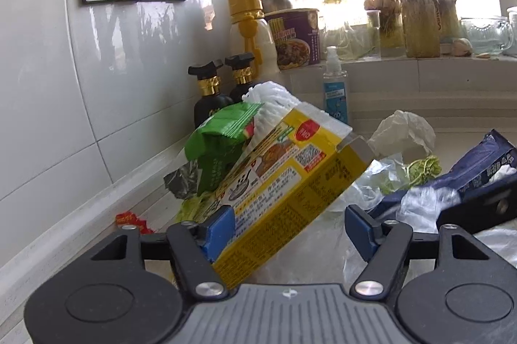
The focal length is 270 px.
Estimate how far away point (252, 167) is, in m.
0.19
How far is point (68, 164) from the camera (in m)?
0.19
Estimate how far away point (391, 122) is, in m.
0.31
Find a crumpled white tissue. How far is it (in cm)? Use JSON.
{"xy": [404, 133], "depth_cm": 29.8}
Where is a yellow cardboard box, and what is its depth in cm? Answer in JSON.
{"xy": [287, 176], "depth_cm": 15.7}
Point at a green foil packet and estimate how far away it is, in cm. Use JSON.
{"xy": [218, 140], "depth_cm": 18.9}
